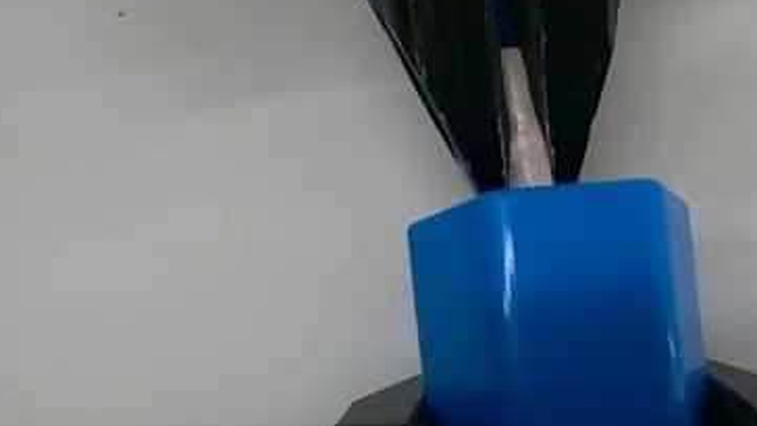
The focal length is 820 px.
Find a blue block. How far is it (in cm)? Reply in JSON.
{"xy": [556, 294], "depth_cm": 8.0}
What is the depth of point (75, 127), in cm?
11.1
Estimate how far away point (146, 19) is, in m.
0.115
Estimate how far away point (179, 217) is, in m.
0.108
